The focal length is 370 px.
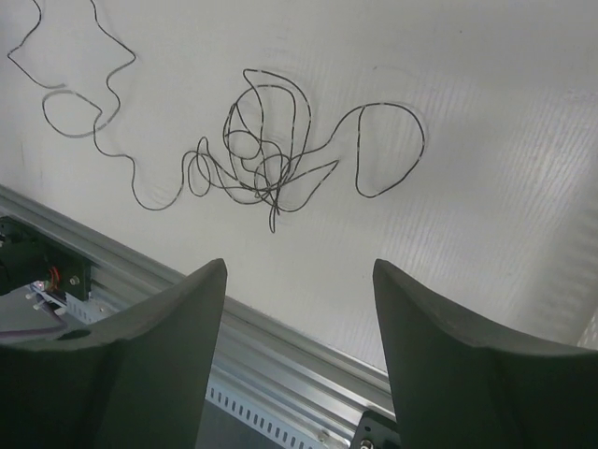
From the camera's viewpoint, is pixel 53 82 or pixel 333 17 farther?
pixel 53 82

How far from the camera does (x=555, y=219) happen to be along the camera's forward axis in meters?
0.252

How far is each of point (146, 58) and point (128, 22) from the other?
40 millimetres

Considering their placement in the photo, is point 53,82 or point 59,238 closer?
point 53,82

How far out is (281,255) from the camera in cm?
36.3

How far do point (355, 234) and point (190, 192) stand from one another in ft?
0.618

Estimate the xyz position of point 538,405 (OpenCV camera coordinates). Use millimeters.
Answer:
(34, 25, 50)

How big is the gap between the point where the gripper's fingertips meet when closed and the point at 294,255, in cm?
20.7

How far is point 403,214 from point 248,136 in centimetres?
16.0

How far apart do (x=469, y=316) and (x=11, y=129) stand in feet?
2.055

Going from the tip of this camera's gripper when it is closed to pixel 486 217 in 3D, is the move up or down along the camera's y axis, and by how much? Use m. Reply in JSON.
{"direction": "up", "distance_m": 0.024}

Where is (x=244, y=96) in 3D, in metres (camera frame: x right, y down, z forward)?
(-0.051, -0.120, 0.333)

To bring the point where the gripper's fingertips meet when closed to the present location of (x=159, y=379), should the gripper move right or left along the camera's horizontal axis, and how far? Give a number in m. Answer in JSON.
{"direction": "left", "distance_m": 0.030}

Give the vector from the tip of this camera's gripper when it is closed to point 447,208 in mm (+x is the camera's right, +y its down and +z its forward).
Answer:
(117, -32, 132)

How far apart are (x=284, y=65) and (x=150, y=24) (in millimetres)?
158

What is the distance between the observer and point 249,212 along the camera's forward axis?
366 mm

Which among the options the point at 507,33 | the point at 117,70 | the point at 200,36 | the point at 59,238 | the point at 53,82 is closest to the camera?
the point at 507,33

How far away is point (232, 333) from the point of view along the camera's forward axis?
0.423m

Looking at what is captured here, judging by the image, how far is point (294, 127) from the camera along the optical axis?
31.9 centimetres

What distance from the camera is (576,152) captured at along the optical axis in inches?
9.32

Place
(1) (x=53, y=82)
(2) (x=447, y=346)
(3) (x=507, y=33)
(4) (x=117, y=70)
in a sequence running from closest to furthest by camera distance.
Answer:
1. (2) (x=447, y=346)
2. (3) (x=507, y=33)
3. (4) (x=117, y=70)
4. (1) (x=53, y=82)

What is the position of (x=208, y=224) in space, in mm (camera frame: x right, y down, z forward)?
(-99, -2, 394)

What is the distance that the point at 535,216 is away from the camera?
256 mm

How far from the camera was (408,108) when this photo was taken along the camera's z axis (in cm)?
27.4

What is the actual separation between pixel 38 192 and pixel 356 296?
1.561ft

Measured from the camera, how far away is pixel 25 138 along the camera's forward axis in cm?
49.2

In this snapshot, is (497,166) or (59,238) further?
(59,238)
